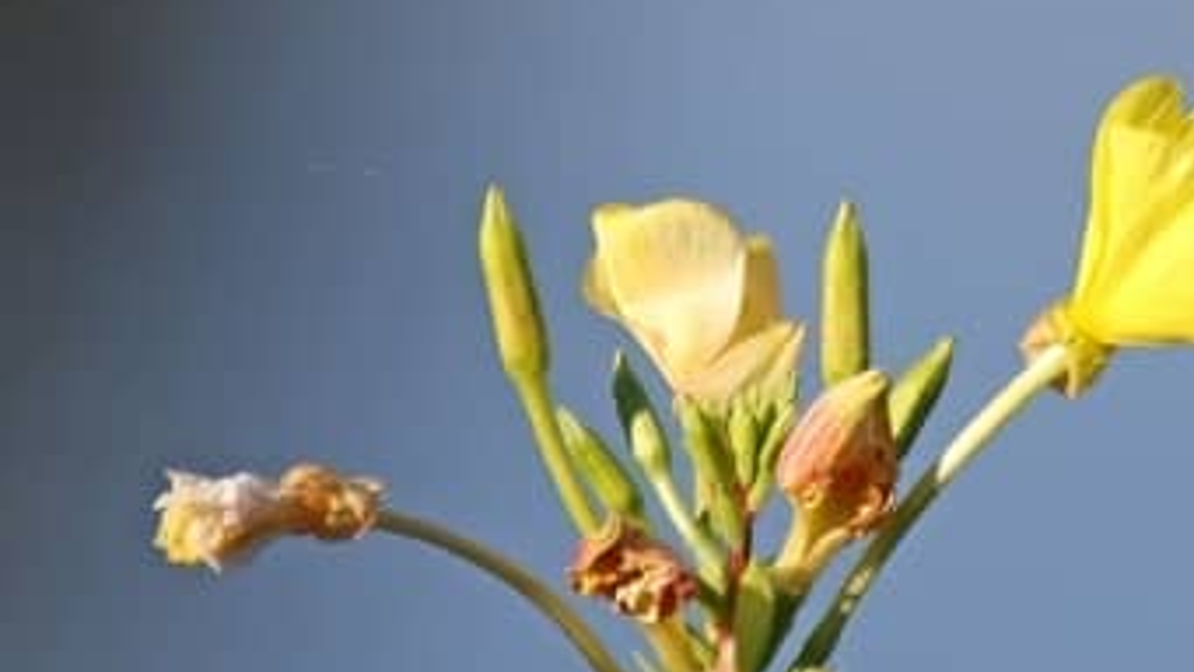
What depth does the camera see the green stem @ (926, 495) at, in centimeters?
41.9 centimeters.
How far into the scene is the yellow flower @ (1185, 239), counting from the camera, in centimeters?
42.5 centimeters.
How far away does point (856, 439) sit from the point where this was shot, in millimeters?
409 millimeters.
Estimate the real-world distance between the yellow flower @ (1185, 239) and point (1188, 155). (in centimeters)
0.7 centimeters.
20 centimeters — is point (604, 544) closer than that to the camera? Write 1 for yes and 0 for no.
0
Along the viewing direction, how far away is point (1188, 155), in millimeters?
428 millimeters.
